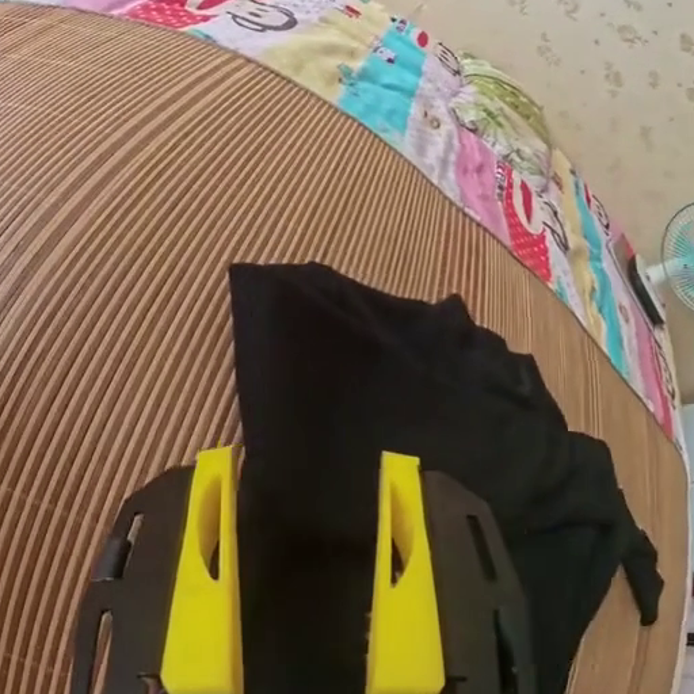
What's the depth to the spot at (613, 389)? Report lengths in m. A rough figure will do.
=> Maybe 0.65 m.
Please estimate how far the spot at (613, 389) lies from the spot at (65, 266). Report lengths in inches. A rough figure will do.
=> The distance is about 33 in.
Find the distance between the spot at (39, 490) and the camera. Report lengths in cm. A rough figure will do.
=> 16 cm from the camera.
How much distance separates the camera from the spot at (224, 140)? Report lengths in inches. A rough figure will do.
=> It's 14 in away.
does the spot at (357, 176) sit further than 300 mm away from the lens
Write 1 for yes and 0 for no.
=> 1
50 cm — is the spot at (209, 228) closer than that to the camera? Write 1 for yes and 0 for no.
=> 1
